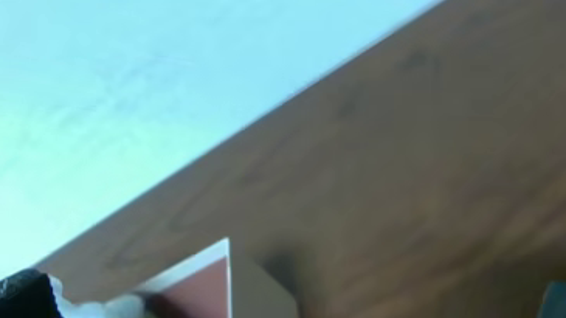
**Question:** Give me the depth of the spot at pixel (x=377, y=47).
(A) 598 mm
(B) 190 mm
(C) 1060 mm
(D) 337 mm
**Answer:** (A) 598 mm

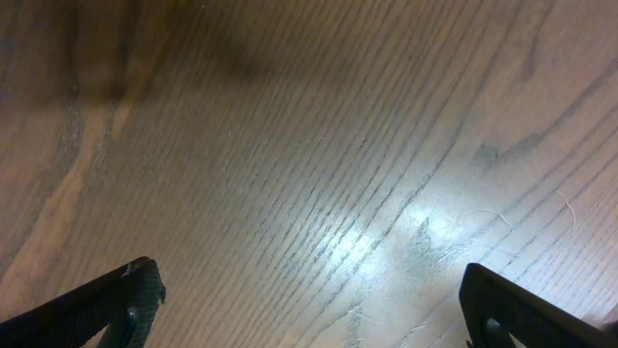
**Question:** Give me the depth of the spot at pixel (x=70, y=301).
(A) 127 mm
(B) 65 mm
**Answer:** (B) 65 mm

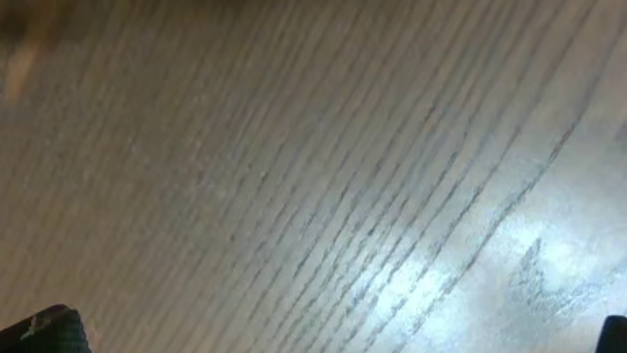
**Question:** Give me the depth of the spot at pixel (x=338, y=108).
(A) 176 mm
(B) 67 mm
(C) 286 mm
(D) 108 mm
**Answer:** (A) 176 mm

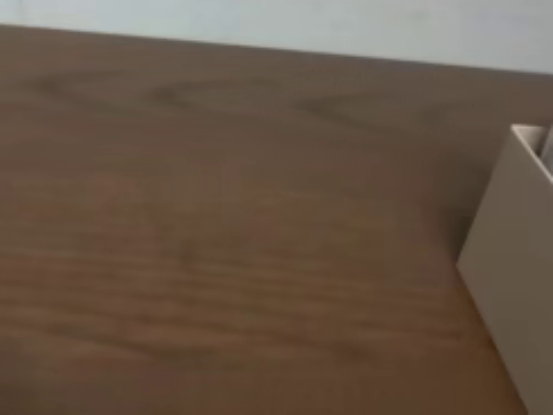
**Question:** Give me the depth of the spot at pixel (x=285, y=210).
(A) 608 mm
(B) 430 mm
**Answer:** (B) 430 mm

